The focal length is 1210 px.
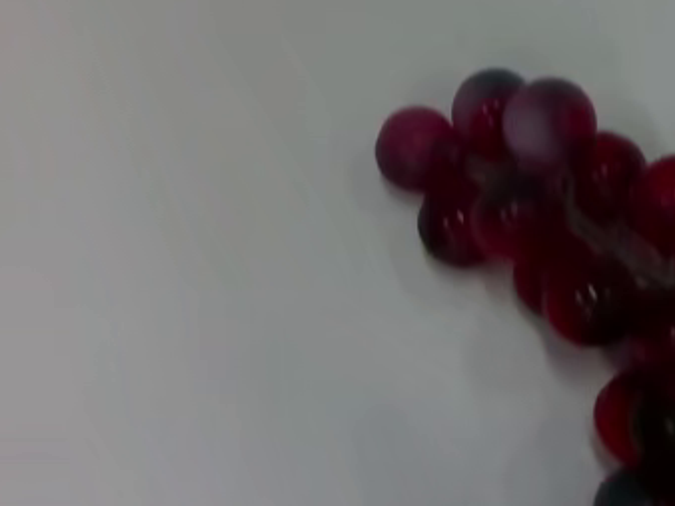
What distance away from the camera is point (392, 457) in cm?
27.0

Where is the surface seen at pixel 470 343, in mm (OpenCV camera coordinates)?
(30, 21, 275)

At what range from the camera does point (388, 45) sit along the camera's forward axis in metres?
0.307

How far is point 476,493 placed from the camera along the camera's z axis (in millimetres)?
265

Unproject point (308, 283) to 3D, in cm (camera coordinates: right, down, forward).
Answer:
(-0.7, 0.7, 28.8)

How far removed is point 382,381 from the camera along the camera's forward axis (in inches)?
10.89

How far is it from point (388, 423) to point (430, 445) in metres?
0.011

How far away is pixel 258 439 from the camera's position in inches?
10.92

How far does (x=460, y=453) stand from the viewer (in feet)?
0.879

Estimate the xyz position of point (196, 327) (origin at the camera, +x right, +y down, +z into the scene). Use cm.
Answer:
(-3.3, 1.7, 28.9)

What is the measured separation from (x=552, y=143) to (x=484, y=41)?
0.192 feet

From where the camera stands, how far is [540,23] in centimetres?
30.3

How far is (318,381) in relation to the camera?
10.99 inches

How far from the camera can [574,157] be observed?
0.256 meters
